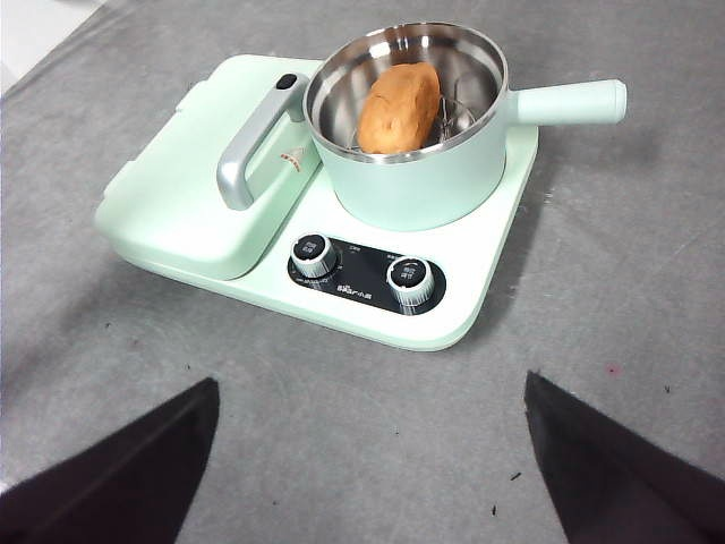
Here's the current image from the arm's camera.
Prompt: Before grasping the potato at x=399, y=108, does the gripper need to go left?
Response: no

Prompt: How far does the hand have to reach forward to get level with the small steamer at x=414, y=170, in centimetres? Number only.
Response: 25.5

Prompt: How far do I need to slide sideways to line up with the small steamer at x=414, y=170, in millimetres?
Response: right by 29

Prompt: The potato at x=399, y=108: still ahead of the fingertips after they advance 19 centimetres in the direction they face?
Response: yes

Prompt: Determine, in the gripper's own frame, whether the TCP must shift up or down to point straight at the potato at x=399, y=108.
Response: up

